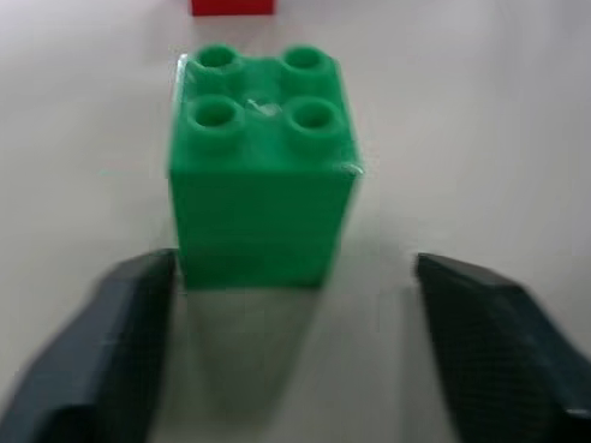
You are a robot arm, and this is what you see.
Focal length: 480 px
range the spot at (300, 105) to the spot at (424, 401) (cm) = 6.0
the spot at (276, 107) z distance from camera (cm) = 9.0
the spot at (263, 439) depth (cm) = 8.6
